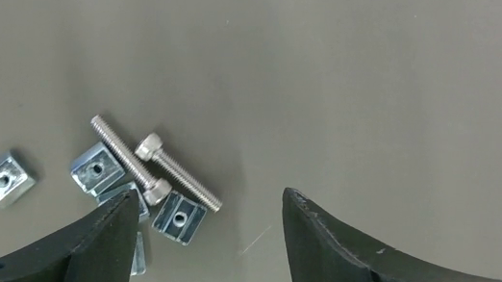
A guess about which side of the little square silver nut at 4,182 the silver screw at 156,188 is on turned out incorrect. Which side was guessed, right or left?
Answer:
left
If the image is given a quarter turn clockwise, would the silver screw at 156,188 end up below or above the little square silver nut at 4,182?
Answer:
below
